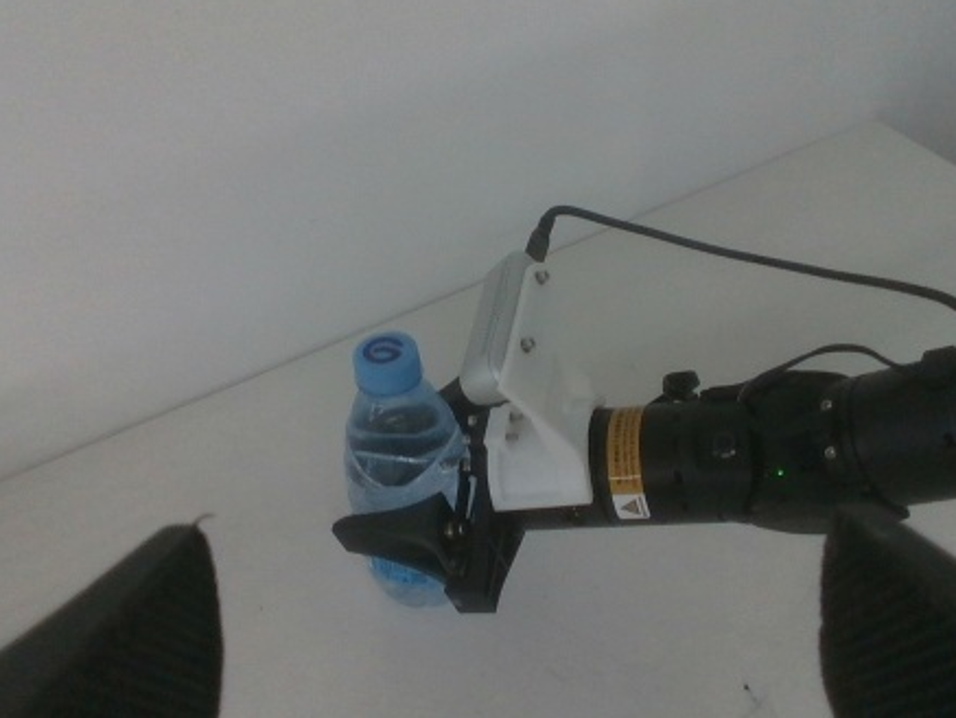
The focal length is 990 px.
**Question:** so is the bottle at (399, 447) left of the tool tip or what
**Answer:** Yes.

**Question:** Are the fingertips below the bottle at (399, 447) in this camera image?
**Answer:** Yes.

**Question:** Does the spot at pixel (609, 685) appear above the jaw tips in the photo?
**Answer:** No.

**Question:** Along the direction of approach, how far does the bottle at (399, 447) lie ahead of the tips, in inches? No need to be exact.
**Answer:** 13 inches or so.

